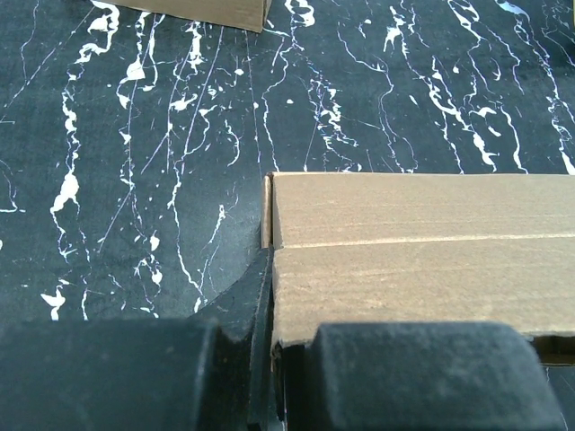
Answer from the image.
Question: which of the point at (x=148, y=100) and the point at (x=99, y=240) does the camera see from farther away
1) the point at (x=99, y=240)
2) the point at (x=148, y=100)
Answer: 2) the point at (x=148, y=100)

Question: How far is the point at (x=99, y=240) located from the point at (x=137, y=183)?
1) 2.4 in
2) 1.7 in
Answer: 2) 1.7 in

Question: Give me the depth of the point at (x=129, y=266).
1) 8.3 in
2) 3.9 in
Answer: 1) 8.3 in

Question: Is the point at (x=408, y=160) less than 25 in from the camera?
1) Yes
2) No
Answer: 1) Yes

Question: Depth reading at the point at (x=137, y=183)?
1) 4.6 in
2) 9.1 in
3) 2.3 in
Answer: 2) 9.1 in

